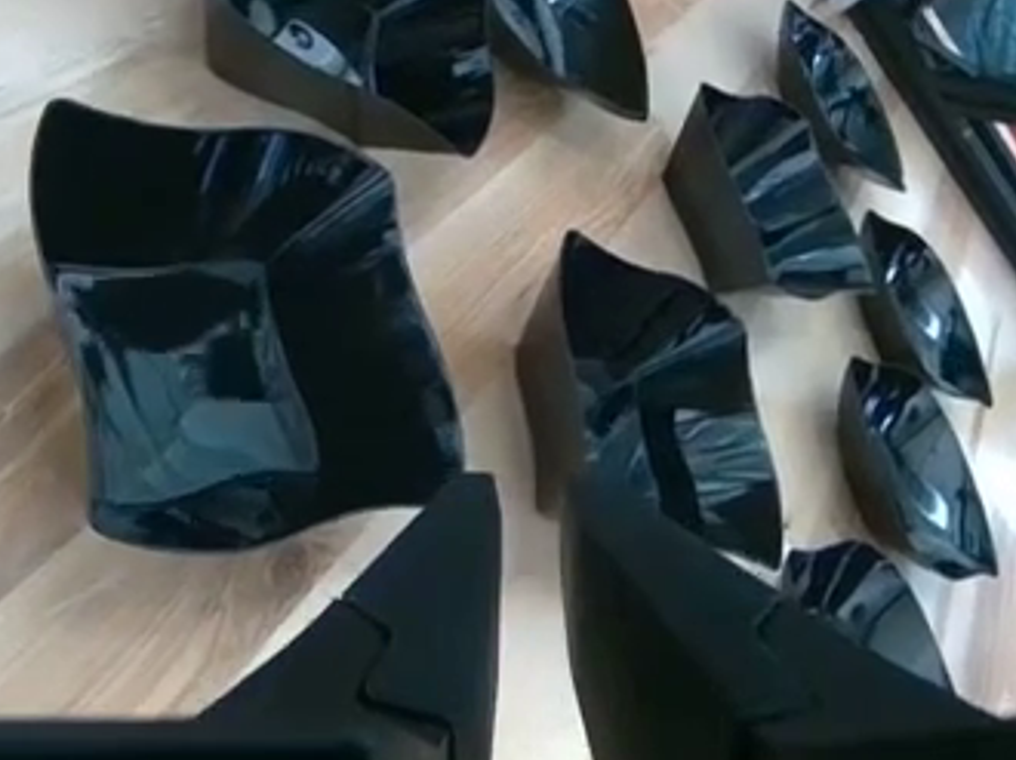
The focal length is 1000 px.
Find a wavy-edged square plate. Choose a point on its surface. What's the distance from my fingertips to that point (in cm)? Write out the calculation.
Where the fingertips would meet: at (537, 526), depth ≈ 11.0 cm
Wavy-edged square plate: at (229, 343), depth ≈ 22.6 cm
Ahead = object depth - fingertip depth = 22.6 - 11.0 = 11.6 cm
Right of the fingertips ≈ -5.9 cm
Down from the fingertips ≈ -2.1 cm
Total distance = √(ahead² + right² + down²) = √(11.6² + (-5.9)² + (-2.1)²) = 13.2 cm
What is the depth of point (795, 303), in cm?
42.1
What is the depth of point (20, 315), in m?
0.20
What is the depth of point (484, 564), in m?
0.08
